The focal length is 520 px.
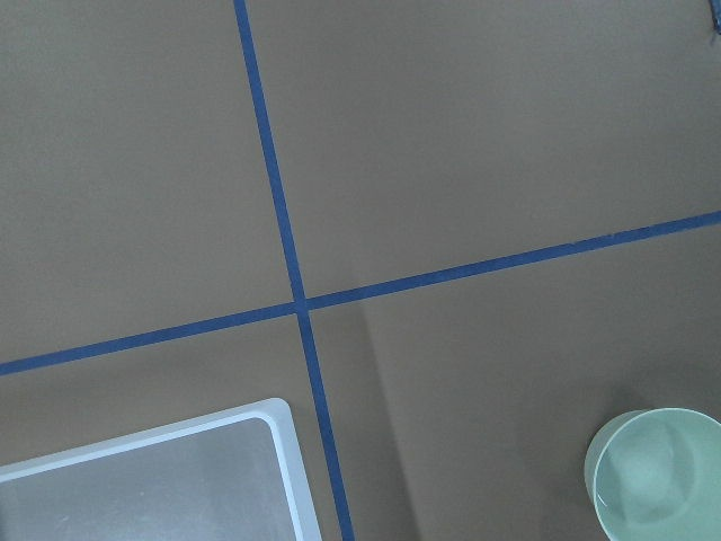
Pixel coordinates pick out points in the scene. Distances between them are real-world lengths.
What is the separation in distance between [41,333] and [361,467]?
0.29 meters

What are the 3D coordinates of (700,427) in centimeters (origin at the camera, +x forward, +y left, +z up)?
(41.0, -26.7, -12.1)

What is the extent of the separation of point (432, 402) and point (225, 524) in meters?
0.20

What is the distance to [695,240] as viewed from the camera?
17.17 inches

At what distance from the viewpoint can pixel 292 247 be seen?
440mm

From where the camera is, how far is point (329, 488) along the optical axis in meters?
0.43

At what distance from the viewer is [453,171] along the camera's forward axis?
1.449 ft

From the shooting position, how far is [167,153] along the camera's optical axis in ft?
1.46

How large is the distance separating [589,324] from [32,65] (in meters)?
0.52

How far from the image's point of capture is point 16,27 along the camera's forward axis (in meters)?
0.45

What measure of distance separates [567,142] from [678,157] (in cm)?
9.4

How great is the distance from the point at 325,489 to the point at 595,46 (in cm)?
43.6

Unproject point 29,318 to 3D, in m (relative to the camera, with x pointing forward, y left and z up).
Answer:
(0.439, 0.278, -0.038)

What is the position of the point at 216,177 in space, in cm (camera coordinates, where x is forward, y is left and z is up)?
(44.4, 12.2, 8.1)

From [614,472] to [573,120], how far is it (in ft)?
0.97

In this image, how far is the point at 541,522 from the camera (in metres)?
0.43

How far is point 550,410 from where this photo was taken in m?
0.43

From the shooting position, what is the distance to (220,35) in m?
0.45
